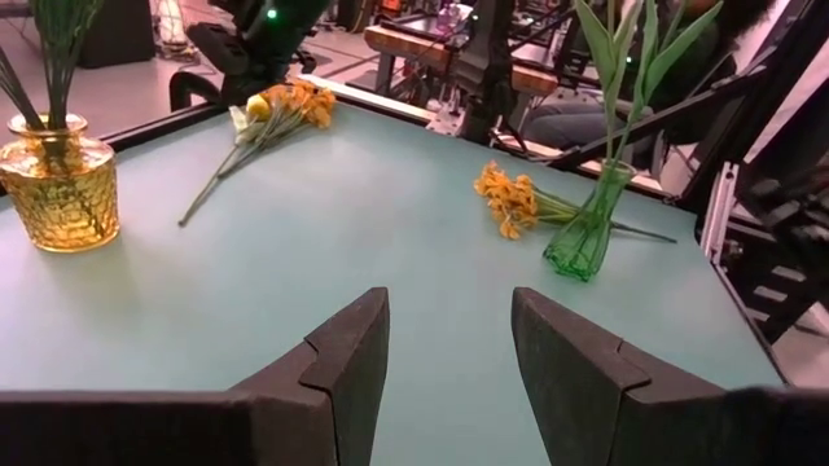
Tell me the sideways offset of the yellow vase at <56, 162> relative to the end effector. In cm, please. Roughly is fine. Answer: left by 28 cm
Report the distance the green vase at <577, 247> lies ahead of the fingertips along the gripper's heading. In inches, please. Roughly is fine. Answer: 13 in
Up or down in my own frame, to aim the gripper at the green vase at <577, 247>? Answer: down
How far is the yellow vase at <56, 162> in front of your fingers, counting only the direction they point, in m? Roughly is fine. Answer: 0.22 m
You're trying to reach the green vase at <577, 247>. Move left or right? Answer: right
